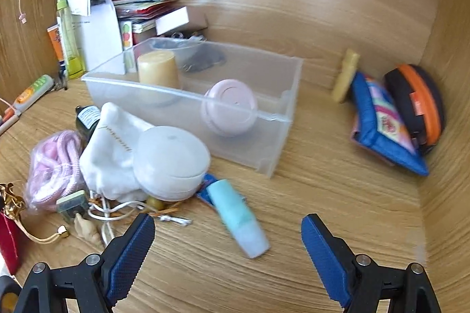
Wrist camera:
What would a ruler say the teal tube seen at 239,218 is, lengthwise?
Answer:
About 7.2 centimetres.
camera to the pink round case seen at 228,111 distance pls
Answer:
About 17.3 centimetres.
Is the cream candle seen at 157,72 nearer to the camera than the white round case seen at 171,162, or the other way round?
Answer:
The white round case.
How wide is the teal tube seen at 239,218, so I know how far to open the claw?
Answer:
About 2.4 centimetres.
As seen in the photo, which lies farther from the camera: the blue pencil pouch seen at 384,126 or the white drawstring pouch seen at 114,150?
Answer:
The blue pencil pouch.
